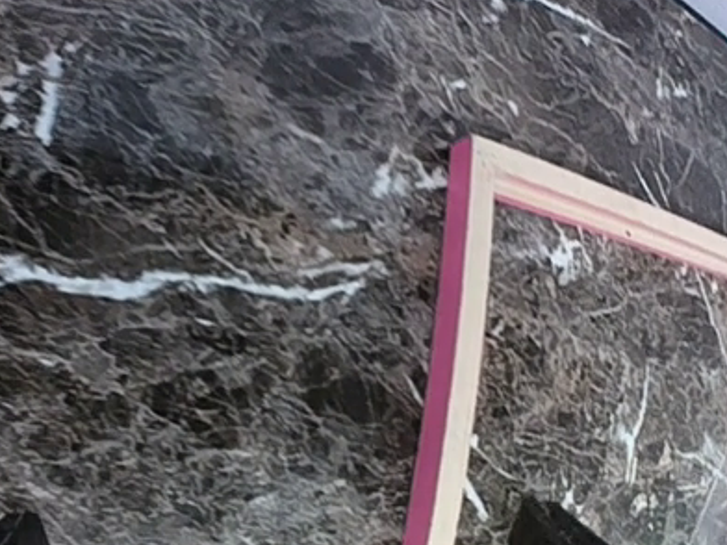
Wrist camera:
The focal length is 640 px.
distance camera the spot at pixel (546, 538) 8.9 cm, roughly.
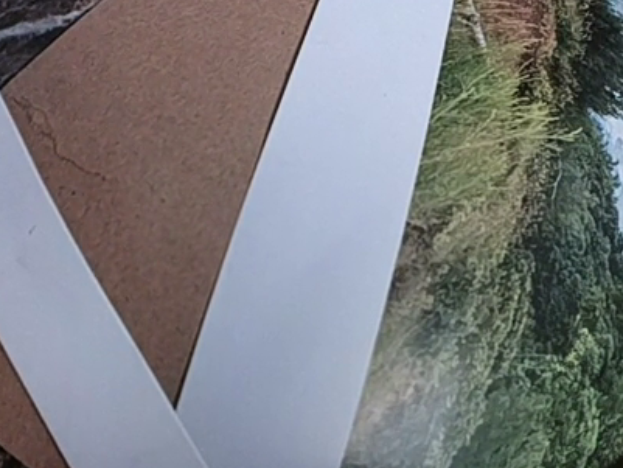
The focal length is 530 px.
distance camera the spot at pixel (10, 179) 9.5 cm, roughly.
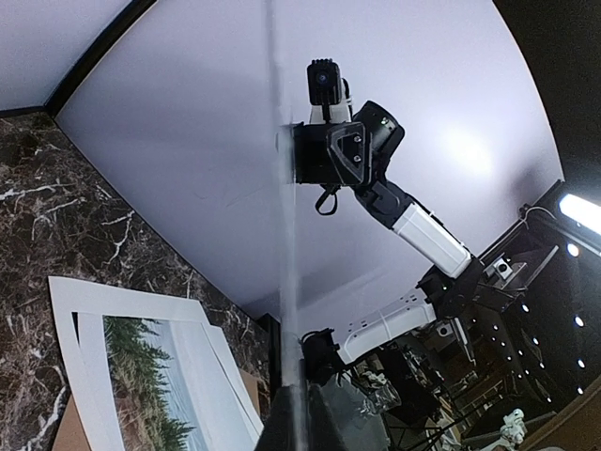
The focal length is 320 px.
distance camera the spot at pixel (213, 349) 51.3 cm, roughly.
